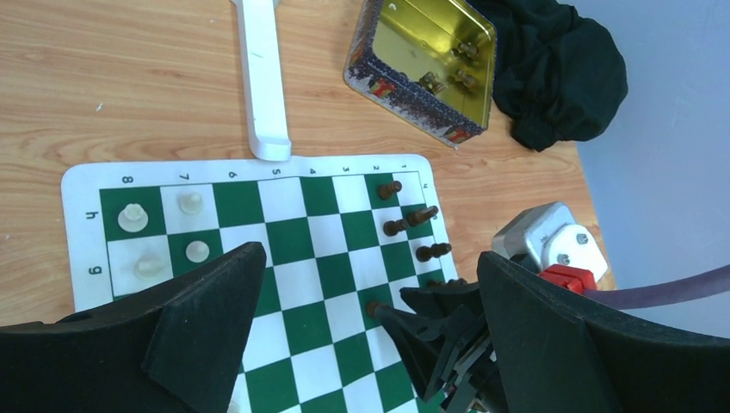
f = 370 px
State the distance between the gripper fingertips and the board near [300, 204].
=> about 7.7 inches
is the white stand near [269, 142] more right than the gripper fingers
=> no
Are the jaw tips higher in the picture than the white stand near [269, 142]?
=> no
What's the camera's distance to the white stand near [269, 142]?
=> about 12.1 inches
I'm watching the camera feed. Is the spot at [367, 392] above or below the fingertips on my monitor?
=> below
